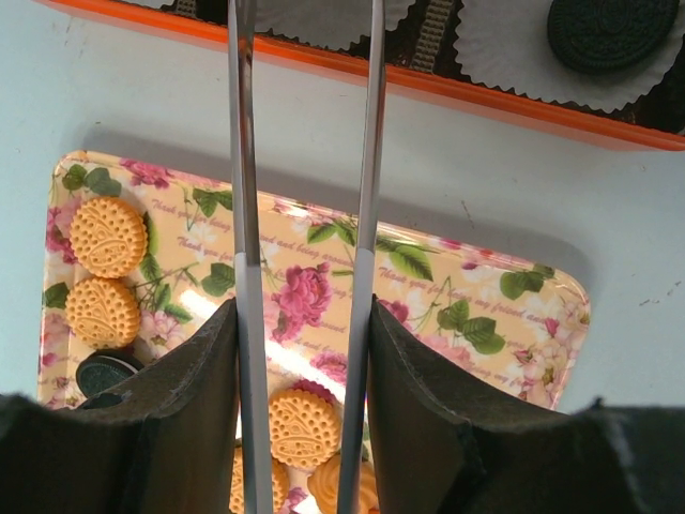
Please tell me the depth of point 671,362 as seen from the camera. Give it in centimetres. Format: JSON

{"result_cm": 23.8}

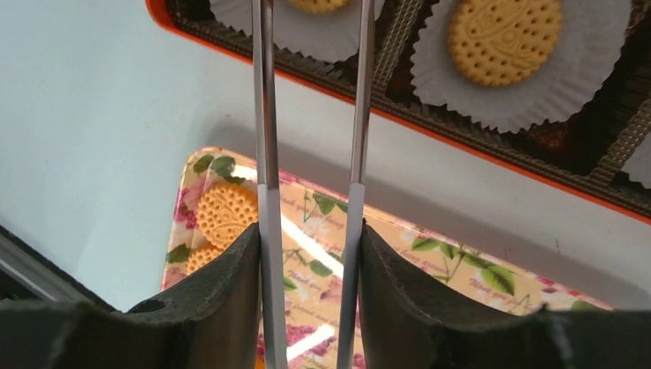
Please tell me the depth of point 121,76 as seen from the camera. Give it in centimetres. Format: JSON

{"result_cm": 24.2}

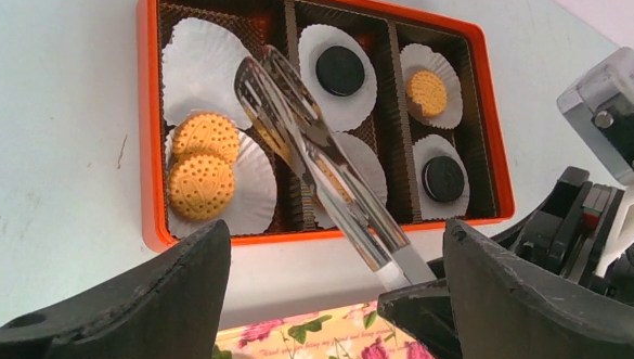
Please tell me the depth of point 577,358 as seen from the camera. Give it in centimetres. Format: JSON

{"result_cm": 6.4}

